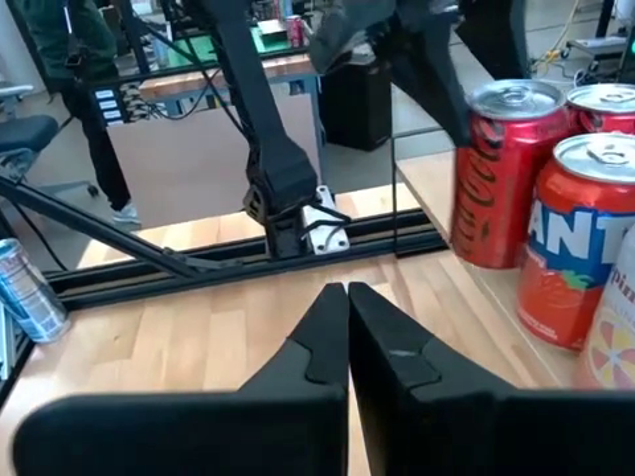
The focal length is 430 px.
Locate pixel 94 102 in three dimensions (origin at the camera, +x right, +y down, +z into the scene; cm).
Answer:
(-97.1, -59.0, 183.7)

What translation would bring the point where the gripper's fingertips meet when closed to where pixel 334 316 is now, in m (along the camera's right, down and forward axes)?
(-0.004, -0.003, -0.024)

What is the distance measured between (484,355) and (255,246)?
0.344 metres

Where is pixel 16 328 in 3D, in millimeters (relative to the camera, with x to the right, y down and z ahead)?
(-383, 115, 532)

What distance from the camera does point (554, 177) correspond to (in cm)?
23.1

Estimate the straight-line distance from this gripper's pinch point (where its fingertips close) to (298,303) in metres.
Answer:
0.452

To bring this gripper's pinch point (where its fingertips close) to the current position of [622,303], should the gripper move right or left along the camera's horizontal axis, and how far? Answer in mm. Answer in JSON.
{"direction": "right", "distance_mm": 121}

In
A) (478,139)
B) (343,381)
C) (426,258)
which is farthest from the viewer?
(426,258)

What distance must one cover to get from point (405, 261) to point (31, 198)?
1.567ft

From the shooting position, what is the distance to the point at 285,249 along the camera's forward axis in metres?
0.601

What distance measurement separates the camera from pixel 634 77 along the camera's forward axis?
10.147 ft

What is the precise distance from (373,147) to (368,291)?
277.1 centimetres

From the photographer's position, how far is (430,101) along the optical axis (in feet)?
0.886

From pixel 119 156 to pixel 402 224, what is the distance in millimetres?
1609

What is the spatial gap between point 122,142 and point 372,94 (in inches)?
58.25

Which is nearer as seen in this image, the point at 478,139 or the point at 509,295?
the point at 478,139

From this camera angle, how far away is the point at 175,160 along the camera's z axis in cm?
187.5

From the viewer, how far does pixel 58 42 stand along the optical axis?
6.284 feet

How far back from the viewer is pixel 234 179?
6.285ft

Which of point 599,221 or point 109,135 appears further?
point 109,135

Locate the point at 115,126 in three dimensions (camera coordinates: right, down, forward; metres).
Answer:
(-0.863, -0.478, 1.809)

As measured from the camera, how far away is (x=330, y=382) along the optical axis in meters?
0.061

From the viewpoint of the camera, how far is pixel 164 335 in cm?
53.5

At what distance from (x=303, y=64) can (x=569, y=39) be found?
3.240 meters

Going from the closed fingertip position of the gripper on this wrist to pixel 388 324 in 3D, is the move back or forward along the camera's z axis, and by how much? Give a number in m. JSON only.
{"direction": "back", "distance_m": 0.026}

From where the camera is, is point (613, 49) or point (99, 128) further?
point (613, 49)

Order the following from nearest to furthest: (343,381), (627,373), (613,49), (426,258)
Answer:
1. (343,381)
2. (627,373)
3. (426,258)
4. (613,49)
